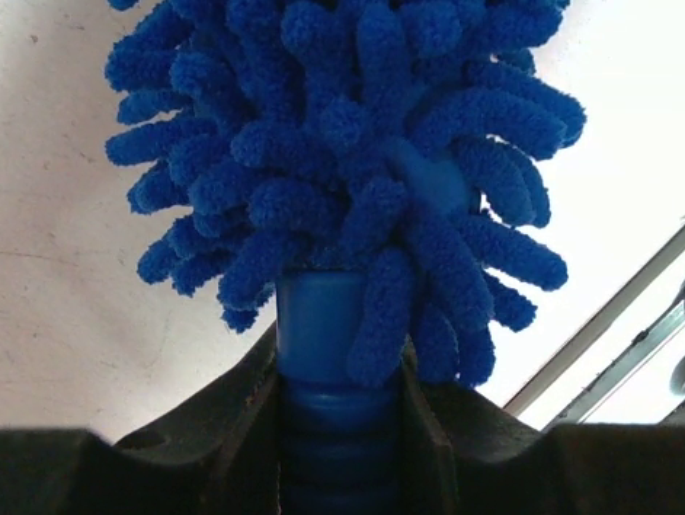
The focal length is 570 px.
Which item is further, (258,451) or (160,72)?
(160,72)

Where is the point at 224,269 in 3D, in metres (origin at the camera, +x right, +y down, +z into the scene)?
(-0.024, 0.003, 0.116)

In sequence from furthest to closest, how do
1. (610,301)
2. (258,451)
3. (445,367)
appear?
1. (610,301)
2. (445,367)
3. (258,451)

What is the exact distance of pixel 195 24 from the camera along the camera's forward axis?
10.4 cm

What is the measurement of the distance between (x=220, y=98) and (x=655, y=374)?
0.581 feet

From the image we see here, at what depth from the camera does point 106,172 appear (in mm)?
200

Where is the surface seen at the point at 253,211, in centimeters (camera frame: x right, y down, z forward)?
(-1.5, -0.8, 9.9)

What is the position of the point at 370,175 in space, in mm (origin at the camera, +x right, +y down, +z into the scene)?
(5, -14, 99)

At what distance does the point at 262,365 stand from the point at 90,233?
0.12 metres

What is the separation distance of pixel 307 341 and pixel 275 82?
0.151 feet

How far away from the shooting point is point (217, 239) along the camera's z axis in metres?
0.11

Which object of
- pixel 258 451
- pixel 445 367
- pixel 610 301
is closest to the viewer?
pixel 258 451

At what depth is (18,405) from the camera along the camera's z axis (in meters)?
0.23

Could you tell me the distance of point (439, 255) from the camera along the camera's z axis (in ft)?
0.33

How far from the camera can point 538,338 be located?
0.652ft

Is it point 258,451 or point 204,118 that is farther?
point 204,118

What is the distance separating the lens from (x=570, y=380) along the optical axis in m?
0.20

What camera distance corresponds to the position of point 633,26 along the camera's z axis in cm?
17.2

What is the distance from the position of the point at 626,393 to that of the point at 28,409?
227 mm

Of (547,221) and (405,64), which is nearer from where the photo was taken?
(405,64)

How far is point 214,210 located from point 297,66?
29 millimetres

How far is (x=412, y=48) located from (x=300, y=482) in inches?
3.09

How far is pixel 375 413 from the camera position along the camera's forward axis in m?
0.10
